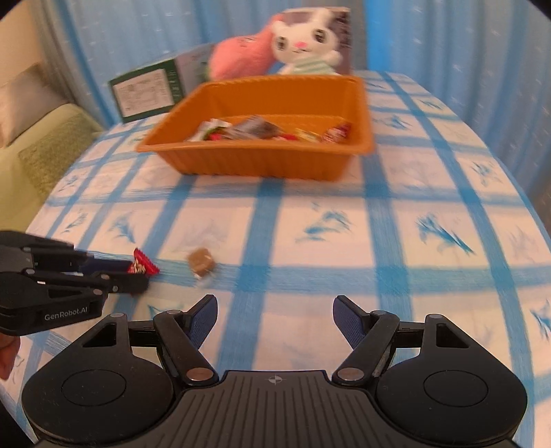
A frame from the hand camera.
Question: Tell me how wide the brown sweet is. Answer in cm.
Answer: 2 cm.

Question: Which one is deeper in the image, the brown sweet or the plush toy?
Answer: The plush toy.

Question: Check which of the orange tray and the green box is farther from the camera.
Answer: The green box.

